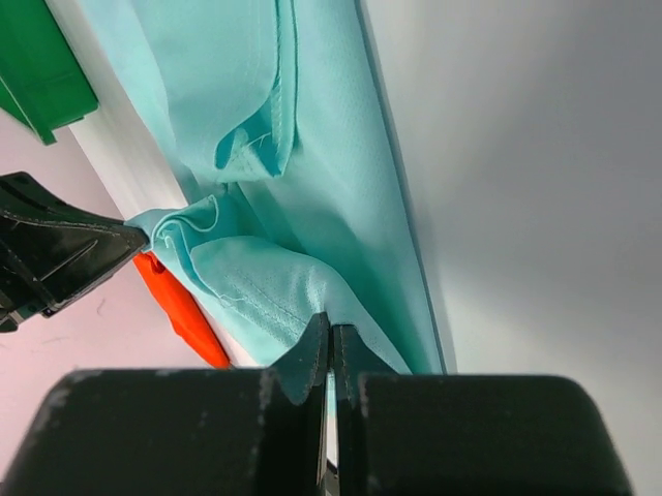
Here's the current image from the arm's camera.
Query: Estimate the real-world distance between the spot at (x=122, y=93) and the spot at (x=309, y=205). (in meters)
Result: 0.23 metres
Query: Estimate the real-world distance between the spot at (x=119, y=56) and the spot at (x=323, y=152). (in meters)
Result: 0.17 metres
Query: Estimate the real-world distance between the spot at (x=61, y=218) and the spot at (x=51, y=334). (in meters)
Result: 0.59 metres
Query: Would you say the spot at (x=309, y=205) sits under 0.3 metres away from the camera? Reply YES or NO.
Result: YES
